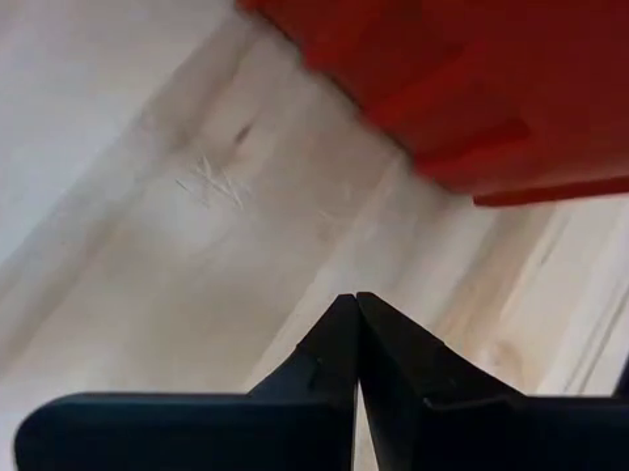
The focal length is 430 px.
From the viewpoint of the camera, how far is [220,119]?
0.158 m

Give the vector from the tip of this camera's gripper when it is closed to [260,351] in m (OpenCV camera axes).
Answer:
(-0.032, 0.024, 0.051)

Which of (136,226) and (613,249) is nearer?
(136,226)

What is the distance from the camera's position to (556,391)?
0.213 meters

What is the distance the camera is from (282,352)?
16.3 cm

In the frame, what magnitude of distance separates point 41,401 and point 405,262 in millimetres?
142

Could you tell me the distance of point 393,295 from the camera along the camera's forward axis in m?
0.183

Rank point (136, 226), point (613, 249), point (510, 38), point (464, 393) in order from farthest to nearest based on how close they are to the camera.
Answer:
point (613, 249)
point (136, 226)
point (510, 38)
point (464, 393)

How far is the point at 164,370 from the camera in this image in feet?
0.484

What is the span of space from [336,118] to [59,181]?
10.4 centimetres

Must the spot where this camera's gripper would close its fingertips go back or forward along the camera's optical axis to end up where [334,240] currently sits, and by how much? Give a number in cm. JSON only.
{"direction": "forward", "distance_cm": 6.4}

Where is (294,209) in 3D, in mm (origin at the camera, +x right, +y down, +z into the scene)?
(-8, -10, 168)

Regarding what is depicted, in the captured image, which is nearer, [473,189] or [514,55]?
[514,55]

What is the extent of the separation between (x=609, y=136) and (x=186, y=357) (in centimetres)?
14.9

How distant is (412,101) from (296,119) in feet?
0.151

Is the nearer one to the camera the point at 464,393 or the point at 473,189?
the point at 464,393

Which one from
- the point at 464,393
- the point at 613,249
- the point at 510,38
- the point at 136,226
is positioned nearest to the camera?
the point at 464,393

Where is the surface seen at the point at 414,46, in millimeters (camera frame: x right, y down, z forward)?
(30, -57, 126)

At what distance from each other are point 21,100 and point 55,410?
0.136 m

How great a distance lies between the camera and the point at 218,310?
0.155 metres

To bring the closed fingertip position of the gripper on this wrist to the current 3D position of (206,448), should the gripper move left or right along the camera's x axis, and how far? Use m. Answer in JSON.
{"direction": "left", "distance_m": 0.021}

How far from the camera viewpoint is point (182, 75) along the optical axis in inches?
6.05

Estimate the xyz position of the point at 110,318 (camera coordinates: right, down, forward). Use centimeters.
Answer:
(-6.8, 2.8, 14.2)

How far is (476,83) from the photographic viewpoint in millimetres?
124

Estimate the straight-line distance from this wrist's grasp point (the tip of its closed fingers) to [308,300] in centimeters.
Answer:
6.1

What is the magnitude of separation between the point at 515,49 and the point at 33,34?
0.477ft

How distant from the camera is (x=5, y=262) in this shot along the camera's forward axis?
132mm
